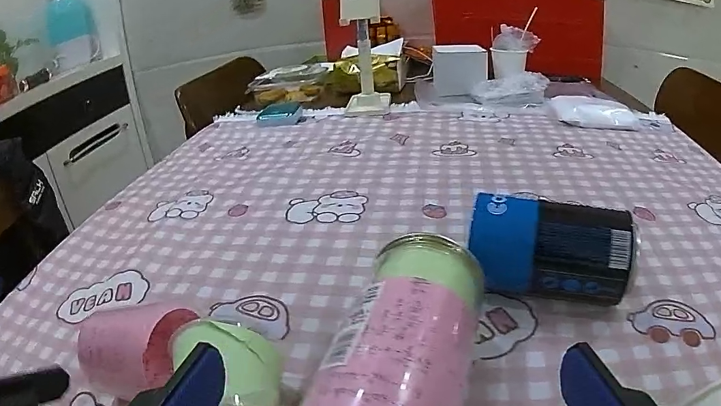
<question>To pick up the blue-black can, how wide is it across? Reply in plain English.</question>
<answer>The blue-black can is approximately 5.9 cm in width.</answer>
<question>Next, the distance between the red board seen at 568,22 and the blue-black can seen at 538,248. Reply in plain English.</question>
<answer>distance from the red board seen at 568,22 to the blue-black can seen at 538,248 is roughly 83.4 cm</answer>
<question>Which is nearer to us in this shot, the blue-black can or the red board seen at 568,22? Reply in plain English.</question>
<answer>Measured from the camera, the closer of the blue-black can and the red board seen at 568,22 is the blue-black can.</answer>
